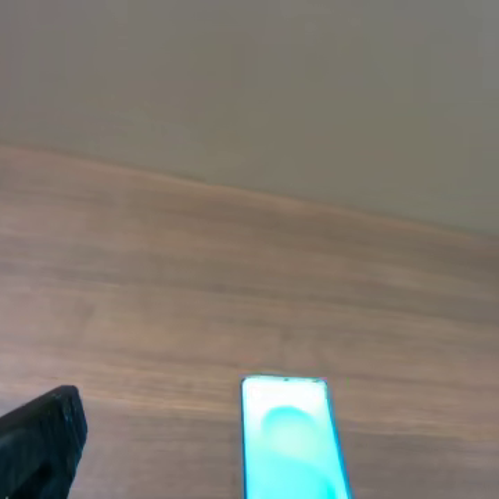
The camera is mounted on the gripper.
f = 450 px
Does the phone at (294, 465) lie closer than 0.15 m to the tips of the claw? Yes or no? No
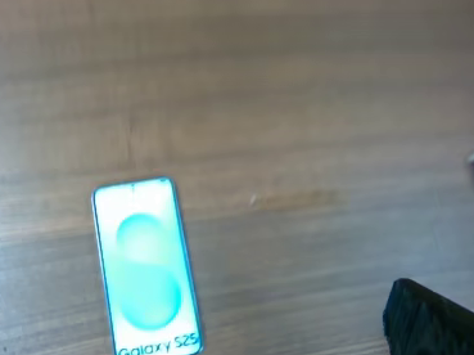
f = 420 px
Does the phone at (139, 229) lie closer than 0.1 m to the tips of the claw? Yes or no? No
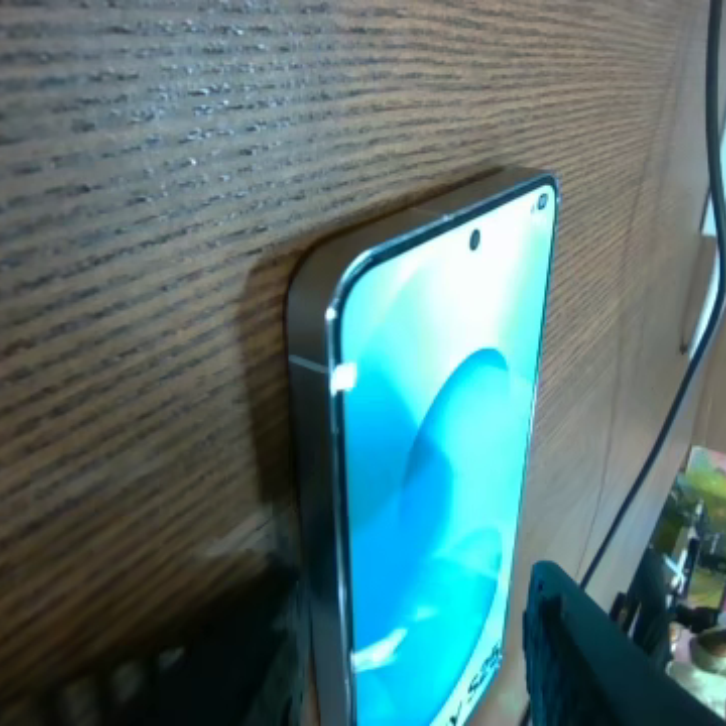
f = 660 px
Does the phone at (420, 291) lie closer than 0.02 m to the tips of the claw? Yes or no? No
